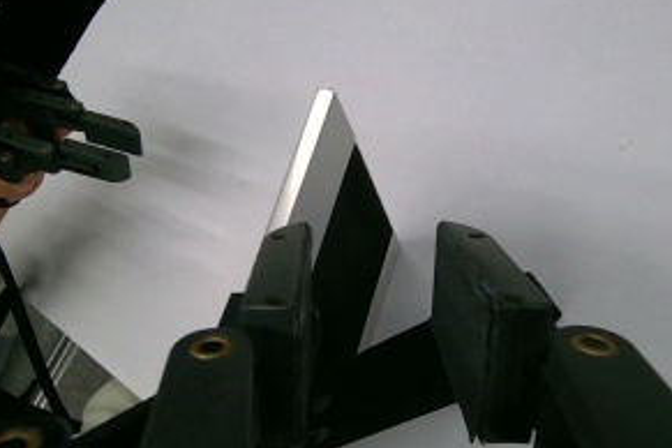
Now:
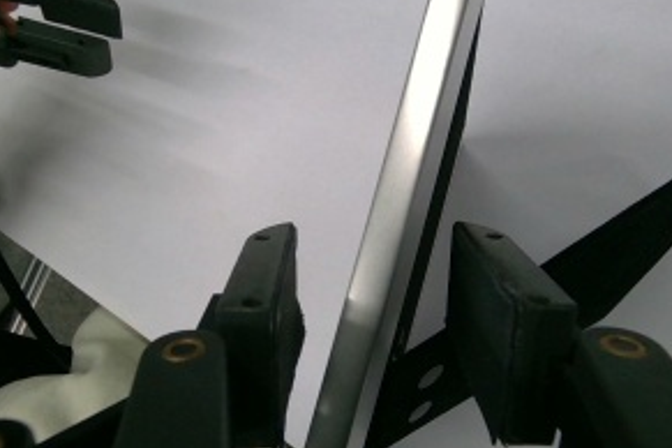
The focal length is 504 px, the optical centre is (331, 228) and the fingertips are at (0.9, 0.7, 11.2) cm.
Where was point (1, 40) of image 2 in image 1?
[50, 154]
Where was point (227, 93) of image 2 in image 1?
[228, 201]
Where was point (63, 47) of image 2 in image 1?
[93, 159]
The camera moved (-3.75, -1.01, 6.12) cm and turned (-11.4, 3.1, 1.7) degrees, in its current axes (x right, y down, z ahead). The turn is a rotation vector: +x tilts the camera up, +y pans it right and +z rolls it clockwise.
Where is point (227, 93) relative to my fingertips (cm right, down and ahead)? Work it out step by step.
Match in image 1: (228, 201)
Lens distortion: small
Without the rotation = (228, 201) rotated by (11.4, -3.1, -1.7) degrees = (193, 101)
Parallax in x = 193 - 227 = -34 px
Pixels from centre = 193 - 331 = -138 px
Depth = (focal length × move right - pixels from centre × move ahead) / parallax = (504 × (-3.75) - (-138) × 6.12) / (-34) = (-1890 - (-844.56)) / (-34) = -1045.44 / (-34) = 30.7 cm
Right of the camera = (x - centre x) × depth / focal length = (227 - 331) × 30.7 / 504 = -6.3 cm
Down from the camera = (y - centre y) × depth / focal length = (93 - 228) × 30.7 / 504 = -8.2 cm
From the fingertips = (right, down, depth) - fingertips = (-6.3, -8.2, 30.7) - (0.9, 0.7, 11.2) = (-7.2, -8.9, 19.5) cm
Between the fingers? no
